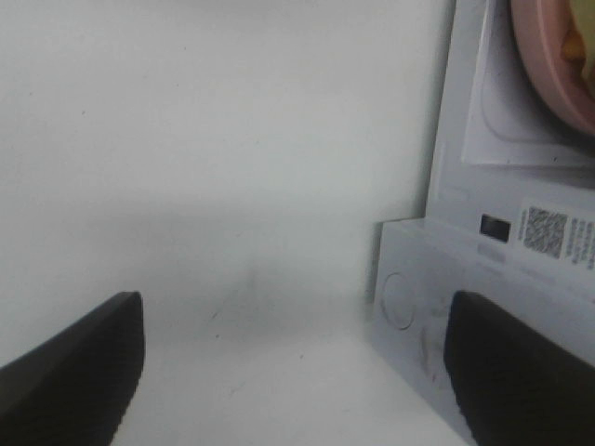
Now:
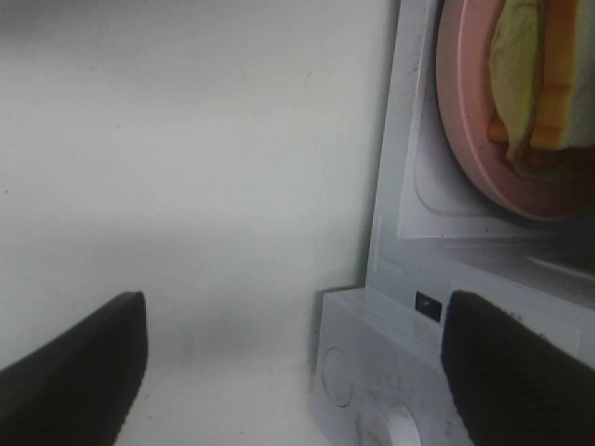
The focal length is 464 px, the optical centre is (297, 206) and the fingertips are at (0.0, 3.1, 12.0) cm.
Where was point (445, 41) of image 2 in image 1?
out of view
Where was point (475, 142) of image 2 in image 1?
[552, 55]
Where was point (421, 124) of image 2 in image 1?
[490, 42]
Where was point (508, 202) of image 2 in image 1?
[585, 122]
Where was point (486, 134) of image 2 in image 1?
[560, 51]
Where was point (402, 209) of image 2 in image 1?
[467, 133]
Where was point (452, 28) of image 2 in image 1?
out of view
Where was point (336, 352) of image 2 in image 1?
[396, 278]
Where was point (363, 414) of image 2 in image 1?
[429, 329]
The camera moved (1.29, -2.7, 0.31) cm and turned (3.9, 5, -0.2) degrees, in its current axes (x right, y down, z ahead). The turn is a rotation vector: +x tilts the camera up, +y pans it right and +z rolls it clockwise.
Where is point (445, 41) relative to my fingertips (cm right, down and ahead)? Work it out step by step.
Same point in image 1: out of view, so can't triangulate
Depth by eye ≈ 25.9 cm
Right of the camera = (x - centre x) · depth / focal length = (445 - 297) · 25.9 / 464 = 8.3 cm
Down from the camera = (y - centre y) · depth / focal length = (41 - 206) · 25.9 / 464 = -9.2 cm
From the fingertips = (right, down, depth) - fingertips = (8.3, -9.2, 25.9) - (0.0, 3.1, 12.0) = (8.3, -12.3, 13.9) cm
Would the fingertips close on that exact spot? no
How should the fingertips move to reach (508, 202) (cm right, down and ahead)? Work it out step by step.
Same point in image 1: (585, 122)
Lens distortion: small
Without the rotation = (585, 122) rotated by (-3.9, -5, 0.2) degrees = (529, 158)
Disparity in y = 158 - 202 = -44 px
Pixels from centre = 158 - 206 = -48 px
Depth = (focal length · move down - pixels from centre · move ahead) / disparity = (464 · (-2.7) - (-48) · 0.31) / (-44) = (-1252.8 - (-14.88)) / (-44) = -1237.92 / (-44) = 28.1 cm
Right of the camera = (x - centre x) · depth / focal length = (508 - 297) · 28.1 / 464 = 12.8 cm
Down from the camera = (y - centre y) · depth / focal length = (202 - 206) · 28.1 / 464 = -0.2 cm
From the fingertips = (right, down, depth) - fingertips = (12.8, -0.2, 28.1) - (0.0, 3.1, 12.0) = (12.8, -3.3, 16.1) cm
Would the fingertips close on that exact spot? no
